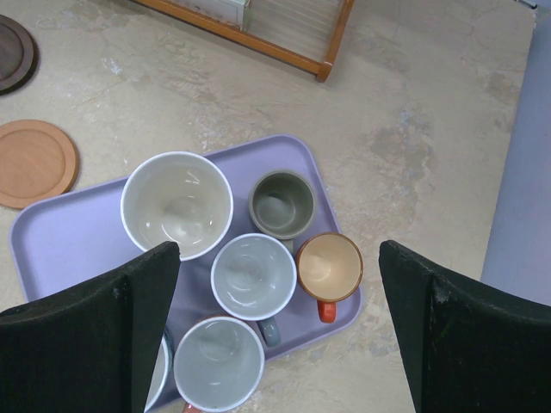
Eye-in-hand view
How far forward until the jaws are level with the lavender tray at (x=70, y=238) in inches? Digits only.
4.0
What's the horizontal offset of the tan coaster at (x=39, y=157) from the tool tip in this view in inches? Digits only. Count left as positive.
9.4
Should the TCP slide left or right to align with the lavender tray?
left
